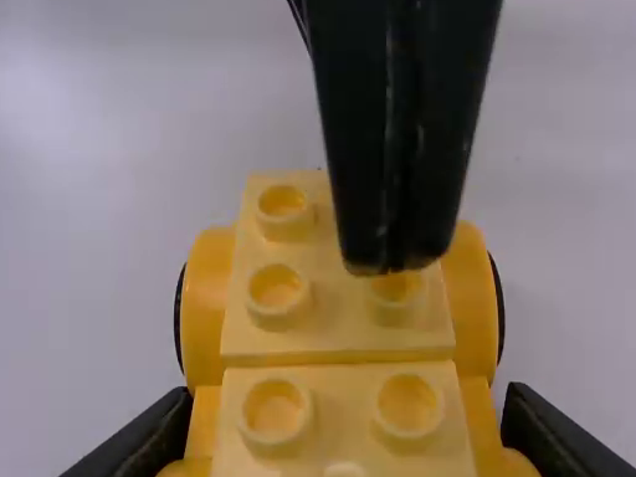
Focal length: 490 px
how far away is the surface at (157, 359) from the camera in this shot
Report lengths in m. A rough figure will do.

0.11

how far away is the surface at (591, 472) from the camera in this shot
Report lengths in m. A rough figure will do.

0.06

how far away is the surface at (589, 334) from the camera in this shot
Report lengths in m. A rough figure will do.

0.11

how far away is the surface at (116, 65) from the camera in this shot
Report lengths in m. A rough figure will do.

0.20

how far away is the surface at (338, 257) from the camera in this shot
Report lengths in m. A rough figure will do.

0.08

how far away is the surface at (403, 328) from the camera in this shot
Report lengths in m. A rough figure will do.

0.07

